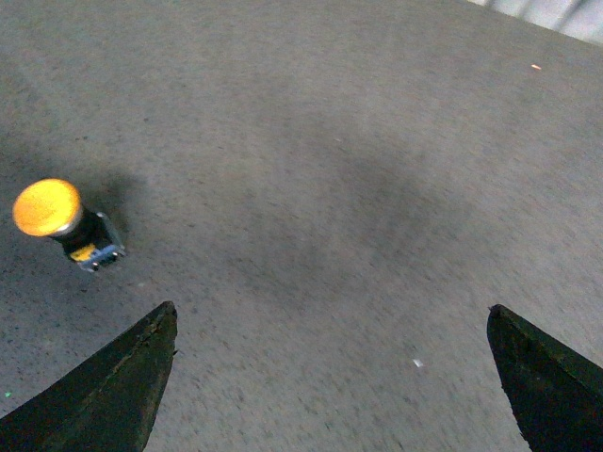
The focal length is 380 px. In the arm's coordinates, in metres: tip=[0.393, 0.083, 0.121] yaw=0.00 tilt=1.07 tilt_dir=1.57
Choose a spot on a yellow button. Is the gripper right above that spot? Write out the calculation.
Yellow button: at (47, 206)
Where the gripper would land: (305, 398)
Gap right in the image ~ -0.162 m
Gap up in the image ~ 0.095 m
Image right, in the arm's axes = (cos(yaw), sin(yaw)) = (cos(0.00), sin(0.00)) = (1.000, 0.000)
Image up, in the arm's axes = (-sin(yaw), cos(yaw)) = (0.000, 1.000)
Move = gap right * image right + gap up * image up = -0.162 * (1.000, 0.000) + 0.095 * (0.000, 1.000) = (-0.162, 0.095) m
Target = tip + move = (0.393, 0.083) + (-0.162, 0.095) = (0.231, 0.178) m
Length of the move = sqrt((-0.162)**2 + 0.095**2) = 0.188 m
Lined up (within 0.02 m)? 0.188 >= 0.02, so no
